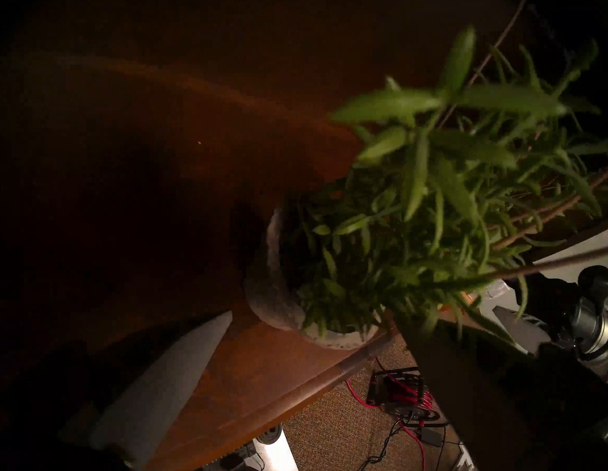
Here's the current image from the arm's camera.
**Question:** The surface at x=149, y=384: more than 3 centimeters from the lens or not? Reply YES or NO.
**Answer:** YES

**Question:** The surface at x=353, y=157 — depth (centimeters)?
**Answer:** The camera is 37.3 centimeters from the surface at x=353, y=157.

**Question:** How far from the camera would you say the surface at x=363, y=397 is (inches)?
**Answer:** Depth: 45.4 inches.

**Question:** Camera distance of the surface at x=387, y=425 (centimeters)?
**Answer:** I'd say 116.5 centimeters.

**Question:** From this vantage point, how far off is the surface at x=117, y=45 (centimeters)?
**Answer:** The camera is 16.9 centimeters from the surface at x=117, y=45.

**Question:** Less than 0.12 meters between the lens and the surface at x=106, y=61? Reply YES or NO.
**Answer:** NO

